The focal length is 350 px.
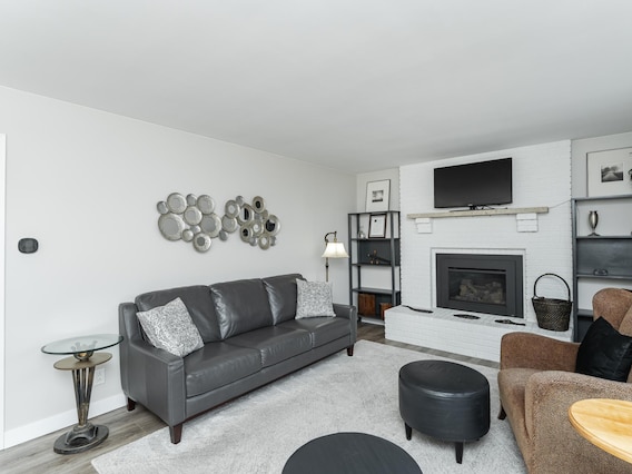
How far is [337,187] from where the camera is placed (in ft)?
18.6

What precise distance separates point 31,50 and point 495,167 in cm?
461

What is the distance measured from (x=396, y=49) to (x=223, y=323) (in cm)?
274

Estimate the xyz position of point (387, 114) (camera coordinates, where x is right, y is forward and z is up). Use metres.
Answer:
(0.65, 3.14, 1.11)

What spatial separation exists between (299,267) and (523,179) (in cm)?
311

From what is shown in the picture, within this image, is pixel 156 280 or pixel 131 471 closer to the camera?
pixel 131 471

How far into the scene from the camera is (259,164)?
4.40 m

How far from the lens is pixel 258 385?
118 inches

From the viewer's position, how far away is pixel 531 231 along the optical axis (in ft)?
14.0

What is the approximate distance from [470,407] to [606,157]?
348 centimetres

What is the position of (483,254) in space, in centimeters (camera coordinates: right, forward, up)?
(225, 466, -23)

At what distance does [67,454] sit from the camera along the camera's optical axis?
2.34m

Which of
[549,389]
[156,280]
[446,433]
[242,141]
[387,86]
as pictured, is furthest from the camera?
[242,141]

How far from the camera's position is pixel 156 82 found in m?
2.48

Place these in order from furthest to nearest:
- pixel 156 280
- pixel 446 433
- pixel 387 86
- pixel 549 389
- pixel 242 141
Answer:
1. pixel 242 141
2. pixel 156 280
3. pixel 387 86
4. pixel 446 433
5. pixel 549 389

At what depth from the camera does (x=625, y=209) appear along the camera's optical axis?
378 cm

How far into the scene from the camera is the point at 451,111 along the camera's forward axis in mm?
3092

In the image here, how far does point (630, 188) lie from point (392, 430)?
3.64m

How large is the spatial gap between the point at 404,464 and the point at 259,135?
126 inches

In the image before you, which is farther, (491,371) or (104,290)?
(491,371)

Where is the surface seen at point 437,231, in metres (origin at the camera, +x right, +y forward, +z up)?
(1.76, 5.01, 0.07)

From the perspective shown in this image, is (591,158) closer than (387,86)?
No

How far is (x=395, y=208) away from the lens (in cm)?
561
